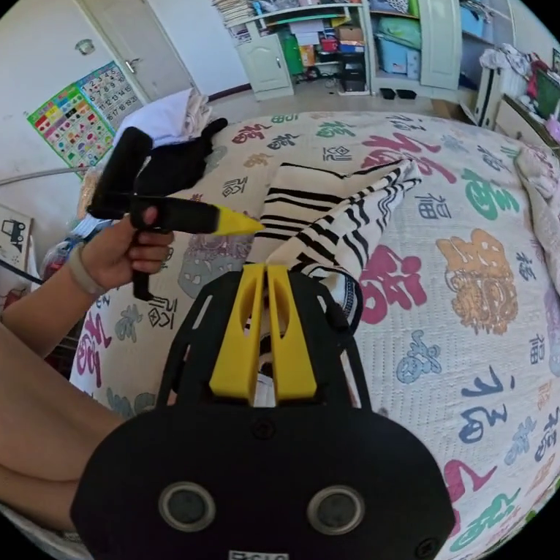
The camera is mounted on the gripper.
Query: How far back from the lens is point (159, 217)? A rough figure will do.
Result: 17 cm
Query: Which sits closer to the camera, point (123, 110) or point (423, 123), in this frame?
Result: Point (423, 123)
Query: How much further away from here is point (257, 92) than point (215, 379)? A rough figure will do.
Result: 125 cm
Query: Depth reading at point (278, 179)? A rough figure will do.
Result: 31 cm
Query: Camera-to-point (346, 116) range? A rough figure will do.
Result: 41 cm
